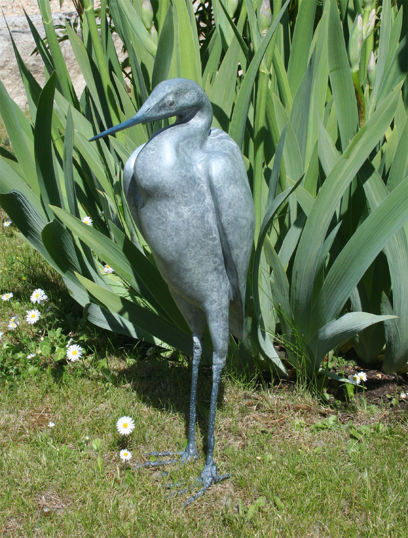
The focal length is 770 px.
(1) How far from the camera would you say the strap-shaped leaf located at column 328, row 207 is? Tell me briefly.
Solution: Roughly 1.058 metres from the viewpoint.
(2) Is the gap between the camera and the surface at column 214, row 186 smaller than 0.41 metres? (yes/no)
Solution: No
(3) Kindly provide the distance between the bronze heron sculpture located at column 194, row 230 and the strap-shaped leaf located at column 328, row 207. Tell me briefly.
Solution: About 0.232 metres.
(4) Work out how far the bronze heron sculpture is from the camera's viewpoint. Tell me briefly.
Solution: Maybe 0.921 metres.
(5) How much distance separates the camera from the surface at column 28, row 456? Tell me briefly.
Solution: 1.099 metres.
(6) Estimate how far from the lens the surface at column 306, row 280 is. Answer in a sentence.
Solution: The surface at column 306, row 280 sits about 1.107 metres away.
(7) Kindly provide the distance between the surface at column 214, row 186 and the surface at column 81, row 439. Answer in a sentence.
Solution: I get 0.453 metres.
